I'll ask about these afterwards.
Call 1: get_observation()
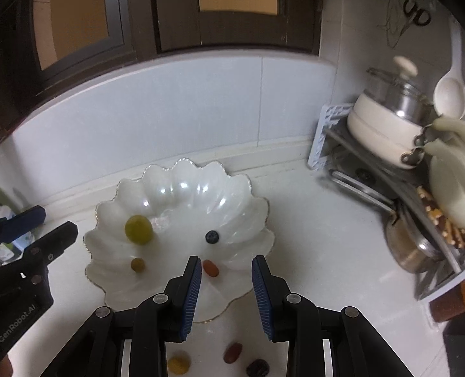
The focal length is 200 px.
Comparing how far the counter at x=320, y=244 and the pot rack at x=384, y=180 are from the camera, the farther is the counter.
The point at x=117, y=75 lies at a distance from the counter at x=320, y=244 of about 0.445 m.
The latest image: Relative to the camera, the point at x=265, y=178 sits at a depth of 0.428 m.
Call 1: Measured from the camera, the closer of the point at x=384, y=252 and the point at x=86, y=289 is the point at x=86, y=289.
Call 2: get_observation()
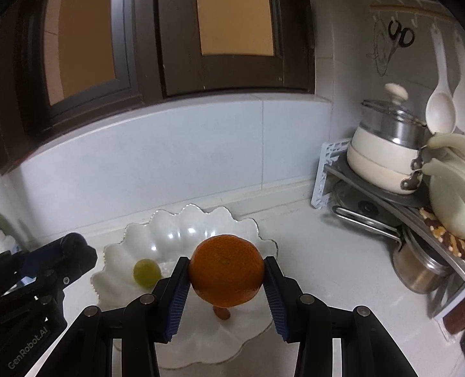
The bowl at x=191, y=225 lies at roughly 0.357 m from the camera.
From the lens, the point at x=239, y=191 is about 0.429 m away.
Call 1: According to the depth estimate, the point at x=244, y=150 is 0.421 m from the camera.
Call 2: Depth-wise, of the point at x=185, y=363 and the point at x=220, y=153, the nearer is the point at x=185, y=363.
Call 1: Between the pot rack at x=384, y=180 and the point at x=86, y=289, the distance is 0.531 m.
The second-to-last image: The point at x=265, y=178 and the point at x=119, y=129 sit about 0.313 m from each other.
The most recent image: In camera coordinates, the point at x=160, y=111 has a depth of 0.298 m.
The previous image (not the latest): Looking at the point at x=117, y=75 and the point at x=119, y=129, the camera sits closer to the point at x=117, y=75.
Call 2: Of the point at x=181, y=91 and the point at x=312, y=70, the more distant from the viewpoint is the point at x=312, y=70.
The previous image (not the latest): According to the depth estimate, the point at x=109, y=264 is 0.244 m from the camera.
